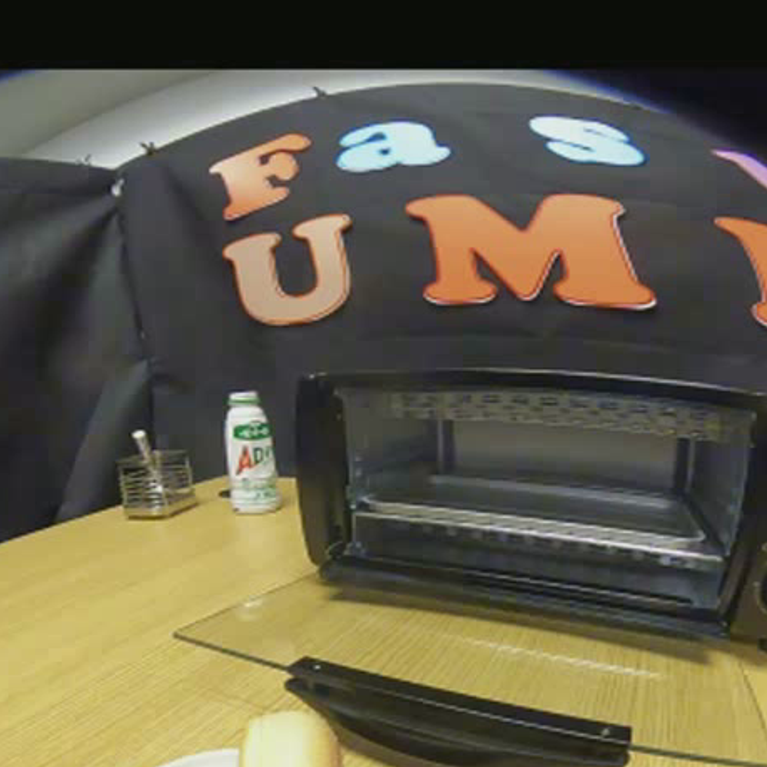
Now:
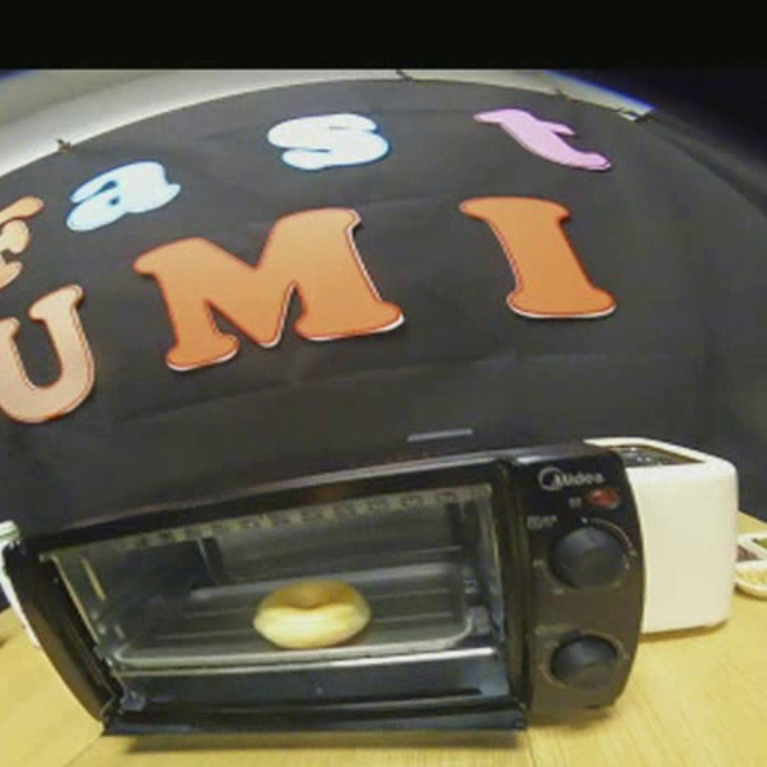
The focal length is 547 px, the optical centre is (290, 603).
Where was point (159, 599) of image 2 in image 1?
[394, 474]
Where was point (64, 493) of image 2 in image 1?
[289, 395]
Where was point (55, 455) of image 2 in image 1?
[290, 357]
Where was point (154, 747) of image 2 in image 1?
[359, 598]
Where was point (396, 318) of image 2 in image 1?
[650, 300]
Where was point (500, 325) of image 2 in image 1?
[742, 328]
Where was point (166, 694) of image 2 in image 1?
[393, 546]
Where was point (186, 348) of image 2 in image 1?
[445, 286]
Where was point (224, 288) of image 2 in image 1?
[491, 242]
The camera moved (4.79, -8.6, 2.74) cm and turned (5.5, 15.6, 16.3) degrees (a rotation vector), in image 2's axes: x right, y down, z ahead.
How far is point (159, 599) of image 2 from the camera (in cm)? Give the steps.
Same point in image 1: (394, 474)
Lens distortion: too large to triangulate
Depth by eye: about 45.2 cm
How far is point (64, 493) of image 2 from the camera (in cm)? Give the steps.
Same point in image 1: (289, 395)
Lens distortion: too large to triangulate
Depth by eye: about 110.0 cm
